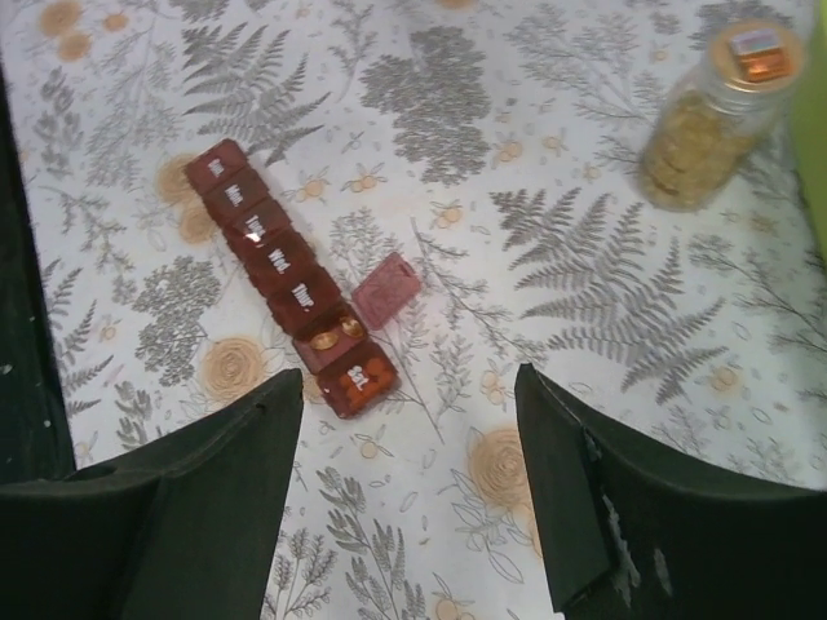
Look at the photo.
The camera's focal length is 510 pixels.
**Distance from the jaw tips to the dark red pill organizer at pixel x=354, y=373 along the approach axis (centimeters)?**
6.8 cm

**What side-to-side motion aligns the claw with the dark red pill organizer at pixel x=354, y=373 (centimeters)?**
left 3.0 cm

